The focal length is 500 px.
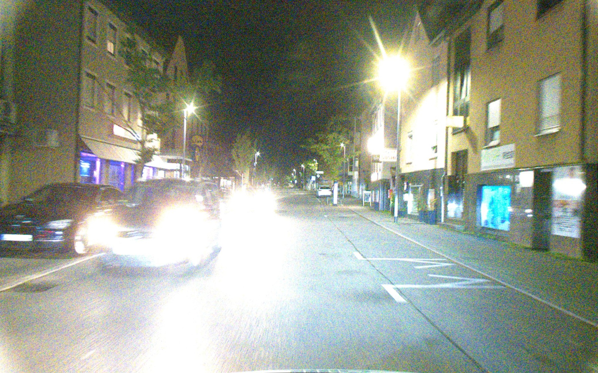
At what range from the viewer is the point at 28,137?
20.8 m

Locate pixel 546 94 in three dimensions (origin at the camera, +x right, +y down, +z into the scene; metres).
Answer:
(6.35, -2.22, 13.17)

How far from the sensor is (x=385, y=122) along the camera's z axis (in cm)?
3365

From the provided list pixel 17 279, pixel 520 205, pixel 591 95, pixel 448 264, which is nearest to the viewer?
pixel 17 279

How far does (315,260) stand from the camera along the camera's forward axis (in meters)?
10.7

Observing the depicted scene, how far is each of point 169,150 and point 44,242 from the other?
31.2 m

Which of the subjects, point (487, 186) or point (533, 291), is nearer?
point (533, 291)

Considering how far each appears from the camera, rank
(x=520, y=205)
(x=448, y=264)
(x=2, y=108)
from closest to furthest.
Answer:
(x=448, y=264)
(x=520, y=205)
(x=2, y=108)

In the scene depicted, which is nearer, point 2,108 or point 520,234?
point 520,234

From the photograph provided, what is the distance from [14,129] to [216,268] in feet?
45.0

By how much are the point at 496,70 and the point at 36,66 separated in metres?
17.9

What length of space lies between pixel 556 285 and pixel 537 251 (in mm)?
4845

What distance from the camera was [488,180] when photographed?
16212 millimetres

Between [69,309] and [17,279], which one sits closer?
[69,309]

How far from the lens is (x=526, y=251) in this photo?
40.8 feet

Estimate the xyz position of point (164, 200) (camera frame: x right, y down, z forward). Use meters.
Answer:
(-3.05, 0.36, 11.05)

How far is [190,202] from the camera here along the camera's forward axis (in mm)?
10350

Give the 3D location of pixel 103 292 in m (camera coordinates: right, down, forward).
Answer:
(-2.94, 1.52, 7.38)

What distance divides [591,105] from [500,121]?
14.7 feet

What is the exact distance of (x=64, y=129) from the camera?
21.2m

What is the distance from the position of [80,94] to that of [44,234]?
13.3 metres

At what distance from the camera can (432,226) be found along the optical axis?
20207 millimetres

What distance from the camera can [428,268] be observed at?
9.75 metres
